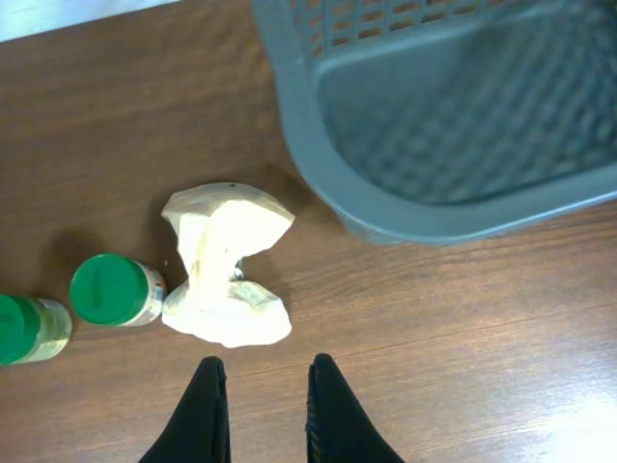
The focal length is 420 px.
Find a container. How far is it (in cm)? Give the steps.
Position in the image: (13, 329)
Edge pixels: (14, 296), (14, 363)
Apparent size = 363 - 296 = 67 px
Physical size ~ 6.1 cm
Depth = focal length * physical size / apparent size = 420 * 6.1 / 67 = 38.2 cm
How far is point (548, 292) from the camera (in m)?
0.44
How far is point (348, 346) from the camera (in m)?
0.44
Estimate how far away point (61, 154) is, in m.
0.51
